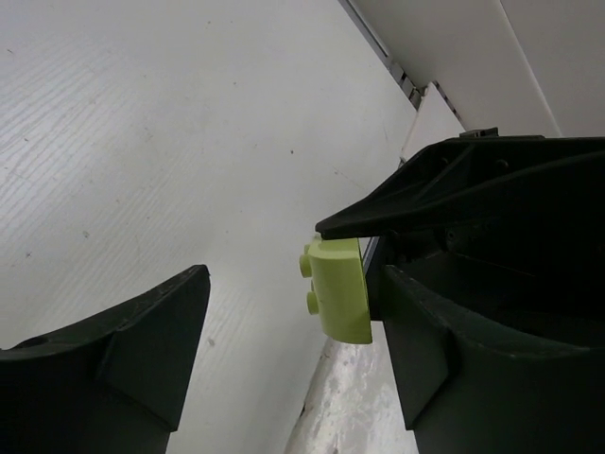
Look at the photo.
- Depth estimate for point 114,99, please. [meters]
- 0.281 m
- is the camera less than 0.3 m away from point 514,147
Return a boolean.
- True
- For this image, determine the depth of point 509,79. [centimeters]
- 57.4 cm
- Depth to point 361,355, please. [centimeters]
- 40.1 cm
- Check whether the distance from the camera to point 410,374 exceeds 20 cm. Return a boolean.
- False
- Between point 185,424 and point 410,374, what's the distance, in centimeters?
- 23.1 cm
